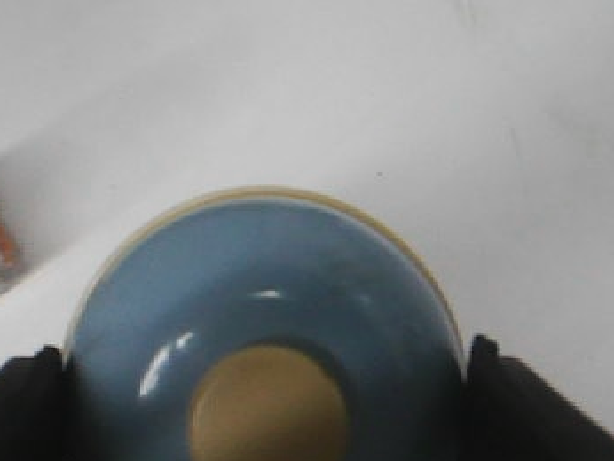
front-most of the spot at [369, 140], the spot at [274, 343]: The spot at [274, 343]
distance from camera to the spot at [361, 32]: 281 millimeters
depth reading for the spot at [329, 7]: 282 millimeters
